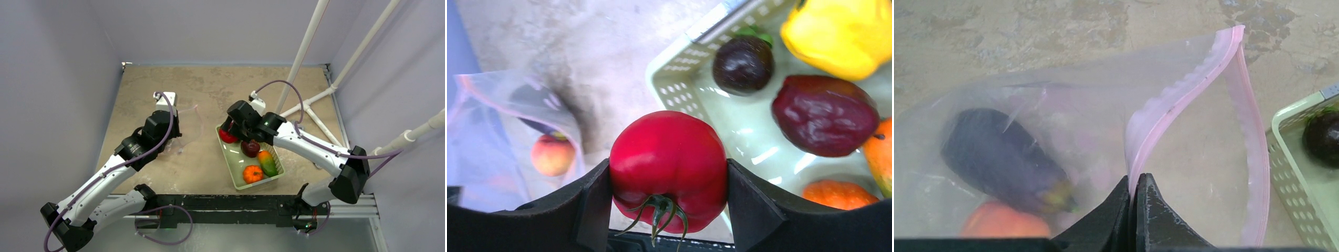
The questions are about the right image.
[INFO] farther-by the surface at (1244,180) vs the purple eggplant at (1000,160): 5.2 cm
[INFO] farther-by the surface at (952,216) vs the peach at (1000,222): 6.9 cm
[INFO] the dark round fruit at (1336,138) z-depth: 30.9 cm
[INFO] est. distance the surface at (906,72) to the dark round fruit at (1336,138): 49.3 cm
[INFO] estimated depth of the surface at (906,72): 42.0 cm
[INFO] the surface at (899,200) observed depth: 37.9 cm
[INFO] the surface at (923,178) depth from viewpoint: 38.1 cm
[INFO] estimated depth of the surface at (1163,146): 37.7 cm
